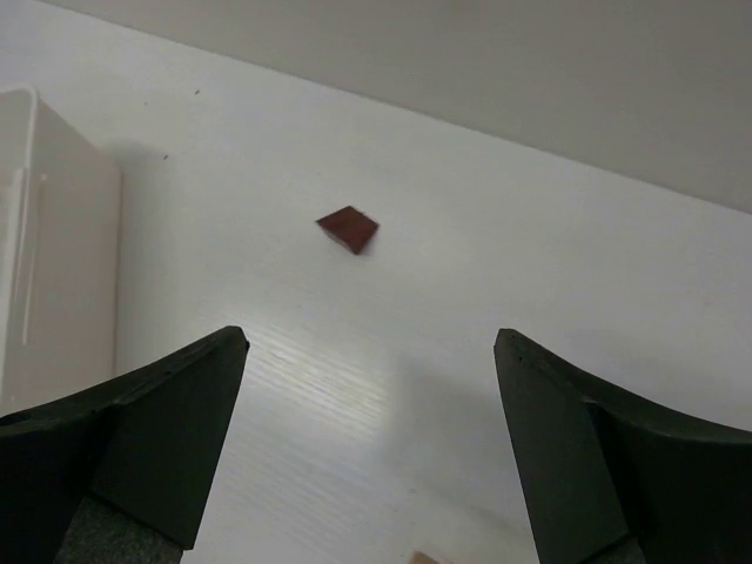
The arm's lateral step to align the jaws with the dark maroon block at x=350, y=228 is 0.021 metres left.
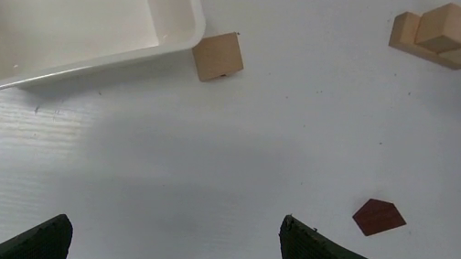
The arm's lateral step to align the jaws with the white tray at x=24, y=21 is 0.120 metres left.
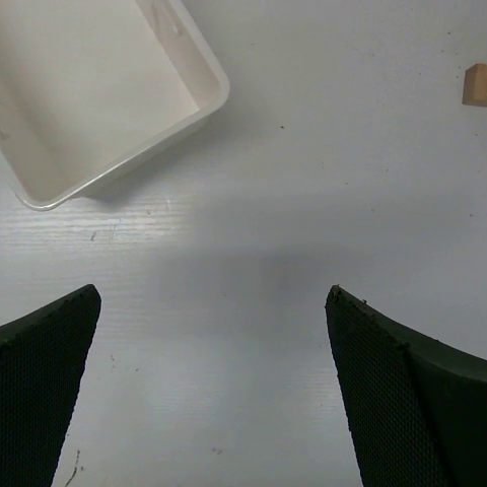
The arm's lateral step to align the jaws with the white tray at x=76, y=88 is 0.116 metres left.
